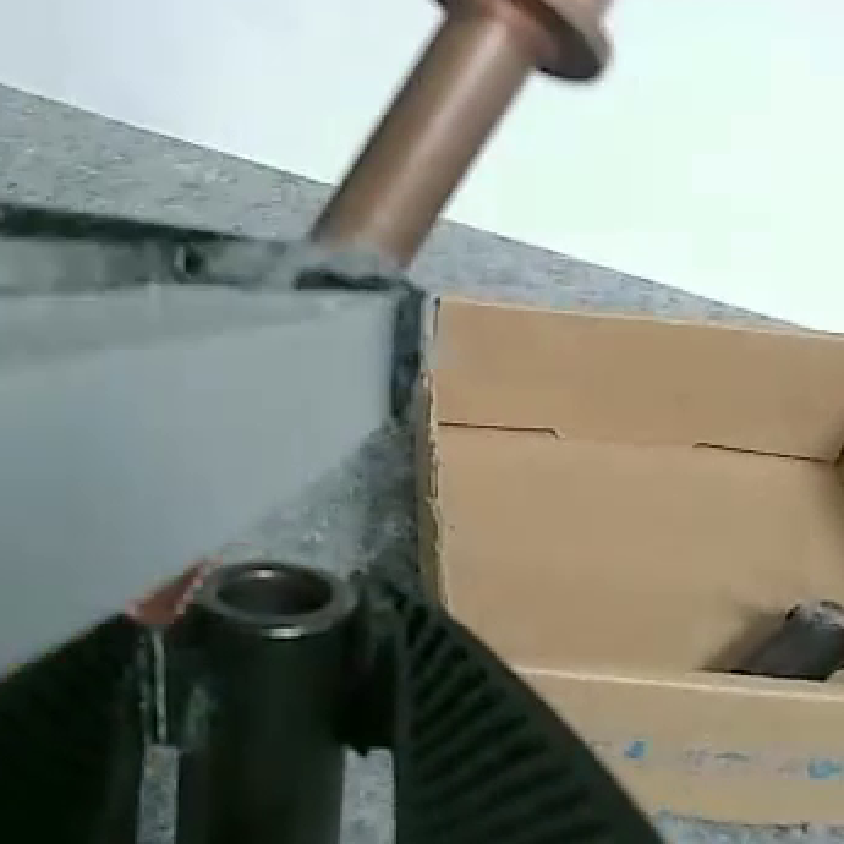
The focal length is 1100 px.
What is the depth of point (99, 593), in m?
0.069
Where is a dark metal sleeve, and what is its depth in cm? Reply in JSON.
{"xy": [270, 627], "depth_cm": 10.9}
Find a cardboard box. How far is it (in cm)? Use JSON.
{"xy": [647, 485], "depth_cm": 37.1}
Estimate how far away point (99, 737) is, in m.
0.096
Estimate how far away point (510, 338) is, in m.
0.367
